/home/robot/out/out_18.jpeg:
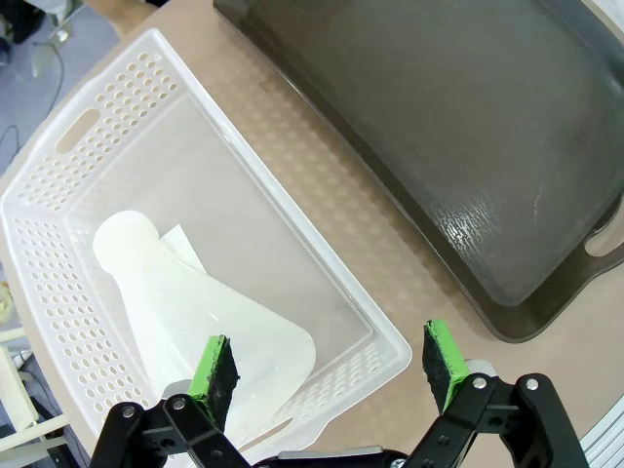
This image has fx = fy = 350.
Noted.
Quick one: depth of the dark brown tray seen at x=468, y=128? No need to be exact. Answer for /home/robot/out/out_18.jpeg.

~0.25 m.

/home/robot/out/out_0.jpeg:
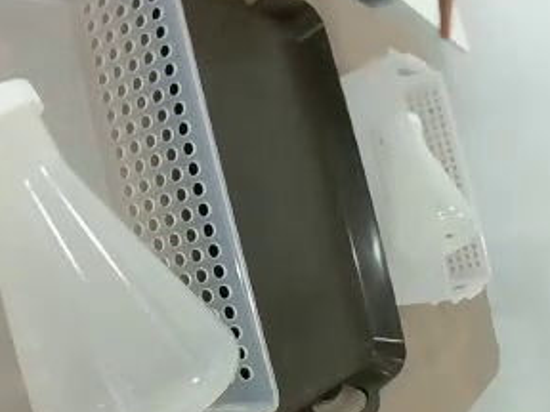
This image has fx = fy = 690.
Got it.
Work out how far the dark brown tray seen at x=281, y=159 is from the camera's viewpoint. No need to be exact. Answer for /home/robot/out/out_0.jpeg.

~0.61 m.

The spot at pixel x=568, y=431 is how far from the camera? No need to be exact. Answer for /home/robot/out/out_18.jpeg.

~0.07 m.

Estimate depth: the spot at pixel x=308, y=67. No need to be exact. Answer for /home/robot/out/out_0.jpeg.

~0.70 m.

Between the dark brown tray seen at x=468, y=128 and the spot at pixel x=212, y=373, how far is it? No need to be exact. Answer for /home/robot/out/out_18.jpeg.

~0.24 m.

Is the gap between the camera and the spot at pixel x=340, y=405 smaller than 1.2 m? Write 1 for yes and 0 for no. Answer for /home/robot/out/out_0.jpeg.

1

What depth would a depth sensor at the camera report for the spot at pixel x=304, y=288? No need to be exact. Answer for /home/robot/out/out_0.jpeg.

~0.58 m.

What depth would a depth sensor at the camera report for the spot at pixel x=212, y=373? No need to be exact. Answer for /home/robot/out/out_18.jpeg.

~0.11 m.

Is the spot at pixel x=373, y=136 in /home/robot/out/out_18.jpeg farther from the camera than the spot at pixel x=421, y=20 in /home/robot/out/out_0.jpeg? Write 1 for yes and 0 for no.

0

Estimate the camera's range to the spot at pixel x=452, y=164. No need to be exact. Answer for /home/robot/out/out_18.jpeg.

~0.24 m.

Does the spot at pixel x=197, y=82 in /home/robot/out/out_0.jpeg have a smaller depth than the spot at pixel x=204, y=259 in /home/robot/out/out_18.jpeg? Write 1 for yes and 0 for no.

0

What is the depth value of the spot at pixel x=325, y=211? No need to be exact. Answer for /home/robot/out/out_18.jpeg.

~0.26 m.

